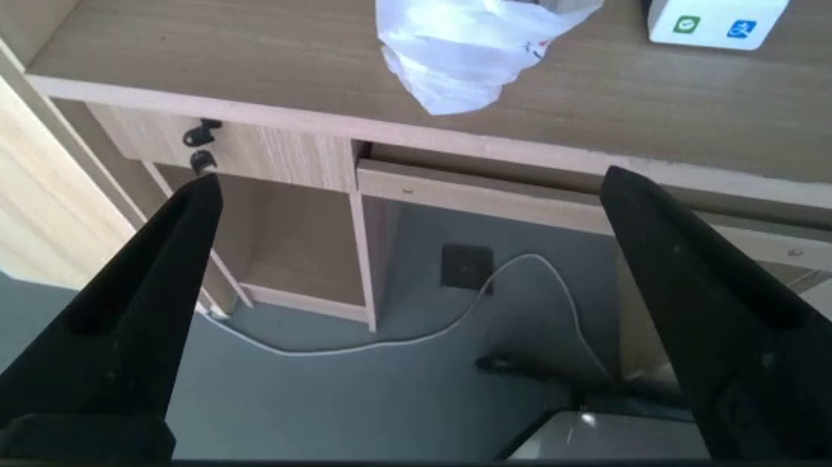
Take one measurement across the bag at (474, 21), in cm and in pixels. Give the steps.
True span ≈ 16.1 cm
Edges: (377, 21), (581, 21)
Span in pixels = 581 − 377 = 204 px
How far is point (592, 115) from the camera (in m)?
0.433
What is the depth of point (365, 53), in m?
0.478
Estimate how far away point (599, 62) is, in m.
0.465
